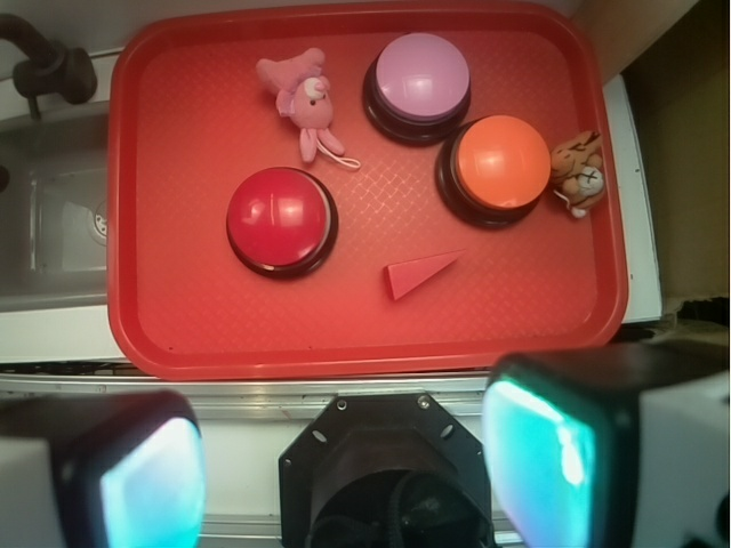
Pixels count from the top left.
**Question:** Tell me how far into the scene the small tiger toy sits, measured from the camera. Write "n/a" for anything that's not in the picture.
**Answer:** 10.9 in from the camera.

**Question:** What's the range from the camera to the red button at (281, 220)? Write "n/a" for anything that's not in the picture.
**Answer:** 10.7 in from the camera.

**Question:** From the camera's point of view, is the spot at pixel (300, 275) more than 5 in away?
**Answer:** yes

**Question:** What's the depth of the spot at pixel (244, 281) in this frame?
**Answer:** About 11.8 in from the camera.

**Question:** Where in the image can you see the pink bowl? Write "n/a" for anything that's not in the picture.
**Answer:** n/a

